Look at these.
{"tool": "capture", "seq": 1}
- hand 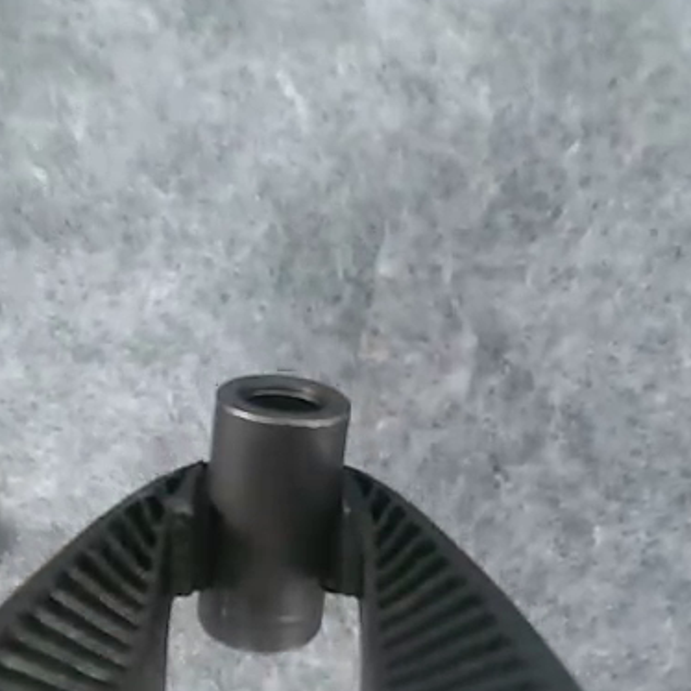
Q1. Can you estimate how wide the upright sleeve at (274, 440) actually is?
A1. Roughly 1.9 cm

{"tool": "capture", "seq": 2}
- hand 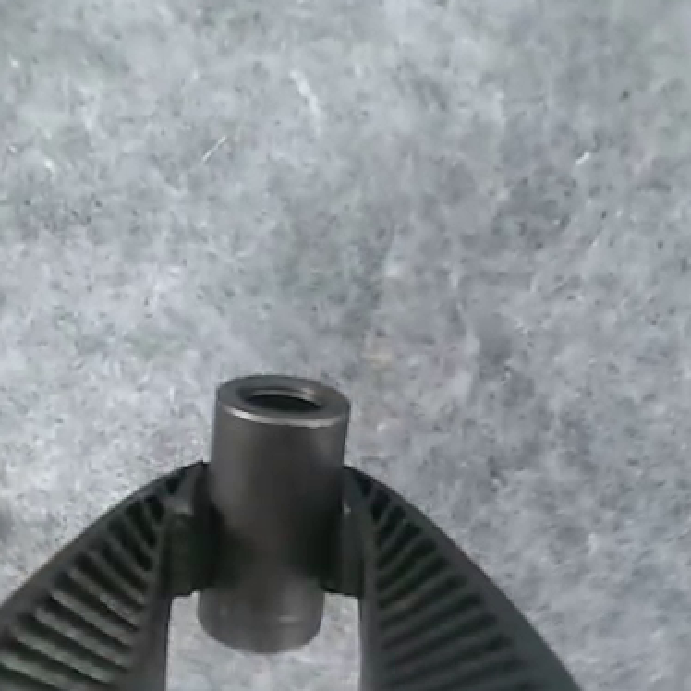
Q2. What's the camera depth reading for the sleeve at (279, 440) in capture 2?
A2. Roughly 11.5 cm

